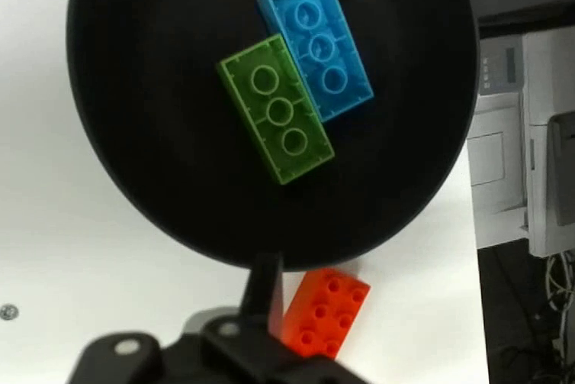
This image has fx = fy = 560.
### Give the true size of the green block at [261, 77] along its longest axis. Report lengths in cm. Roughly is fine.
I'd guess 6 cm.

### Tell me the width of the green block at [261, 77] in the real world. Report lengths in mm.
Maybe 33 mm.

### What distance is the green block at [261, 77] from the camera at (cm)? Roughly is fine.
Approximately 26 cm.

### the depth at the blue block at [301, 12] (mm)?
263 mm or so.

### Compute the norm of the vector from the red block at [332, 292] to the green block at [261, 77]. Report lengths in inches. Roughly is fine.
5 in

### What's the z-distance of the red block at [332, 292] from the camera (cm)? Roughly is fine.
30 cm.

